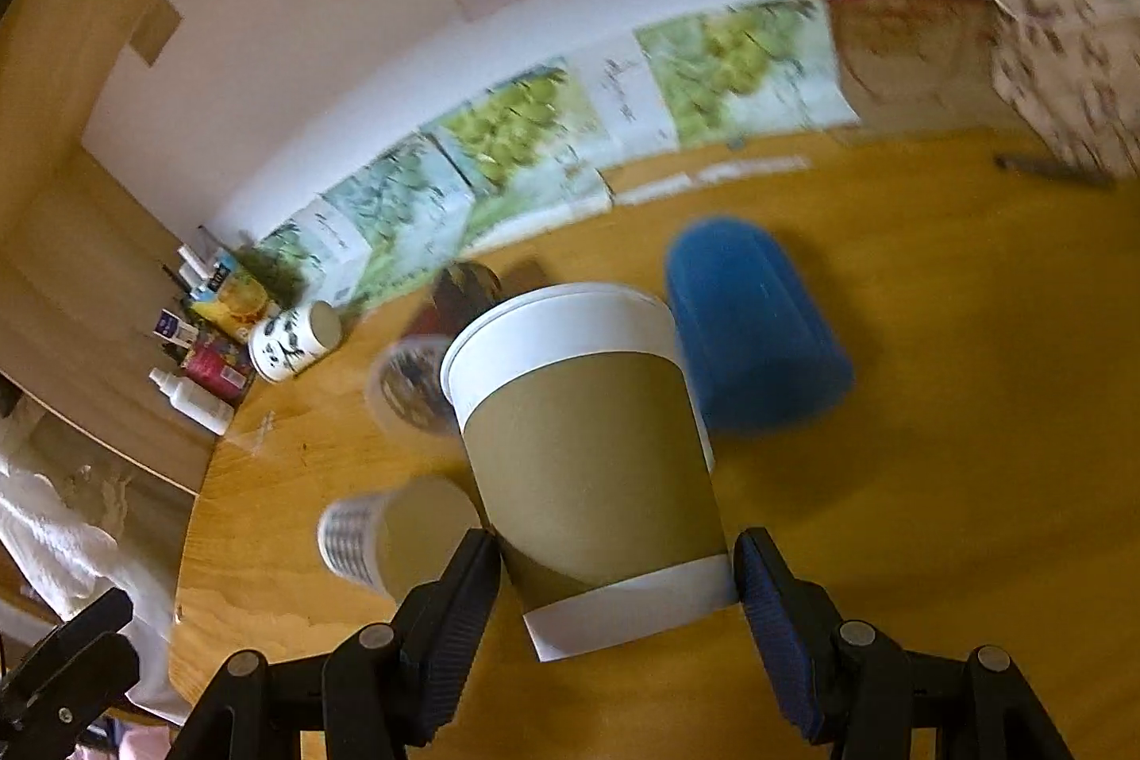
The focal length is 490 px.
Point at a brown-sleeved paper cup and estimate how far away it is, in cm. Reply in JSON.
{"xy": [564, 385], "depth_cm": 10.7}
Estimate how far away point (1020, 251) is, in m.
0.210
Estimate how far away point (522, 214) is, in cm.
39.9
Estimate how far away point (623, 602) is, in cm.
9.8
